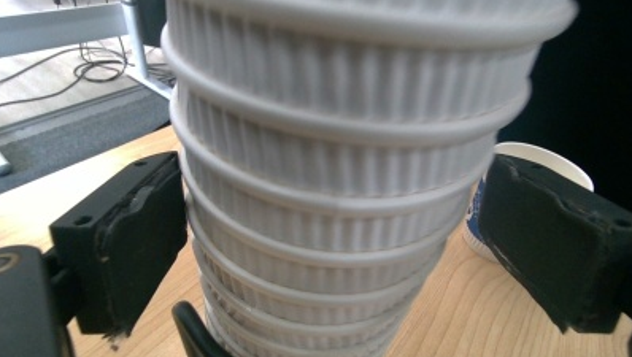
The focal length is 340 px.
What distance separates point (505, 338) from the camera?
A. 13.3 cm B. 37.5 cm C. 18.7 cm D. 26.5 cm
D.

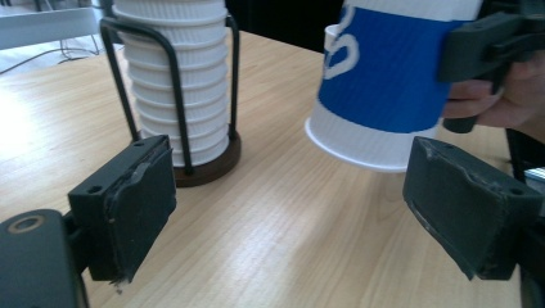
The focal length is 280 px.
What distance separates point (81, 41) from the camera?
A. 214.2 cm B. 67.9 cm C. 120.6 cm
A.

